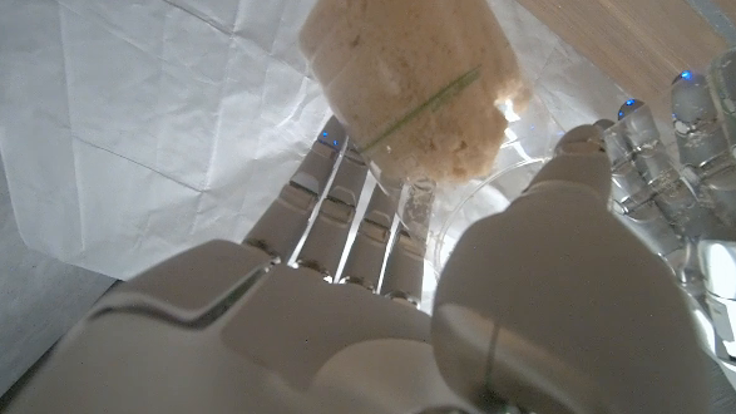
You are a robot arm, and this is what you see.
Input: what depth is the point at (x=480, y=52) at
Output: That's 95 mm.
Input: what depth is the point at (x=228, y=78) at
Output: That's 510 mm.
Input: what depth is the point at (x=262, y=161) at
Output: That's 575 mm.
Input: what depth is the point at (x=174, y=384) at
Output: That's 48 mm.
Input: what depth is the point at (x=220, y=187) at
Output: That's 604 mm.
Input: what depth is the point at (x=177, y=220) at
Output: That's 639 mm.
